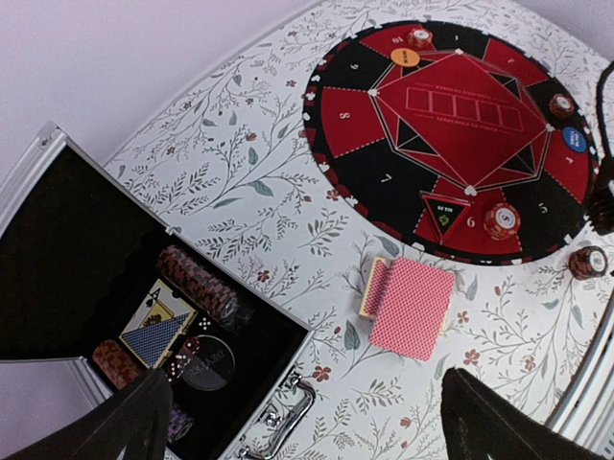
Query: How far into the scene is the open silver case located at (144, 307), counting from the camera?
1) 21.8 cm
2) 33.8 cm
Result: 2
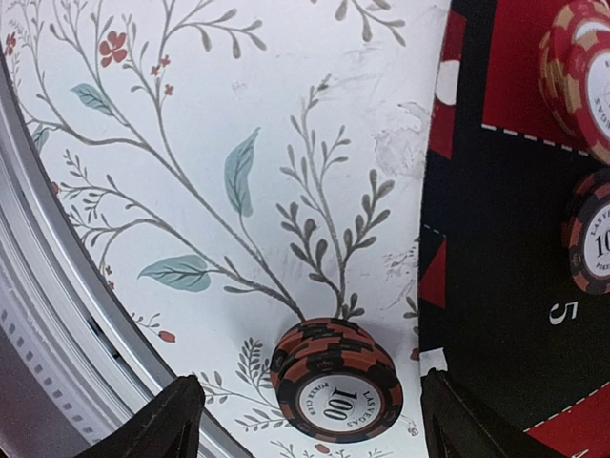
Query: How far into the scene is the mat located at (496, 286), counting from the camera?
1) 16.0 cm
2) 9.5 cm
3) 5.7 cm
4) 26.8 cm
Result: 2
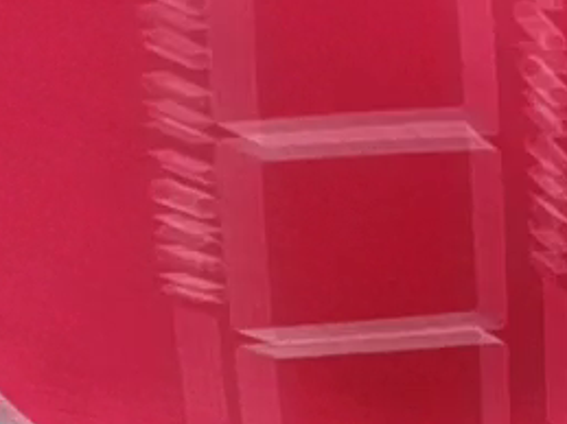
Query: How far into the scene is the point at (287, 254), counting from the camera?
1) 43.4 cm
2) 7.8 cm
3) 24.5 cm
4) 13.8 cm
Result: 4
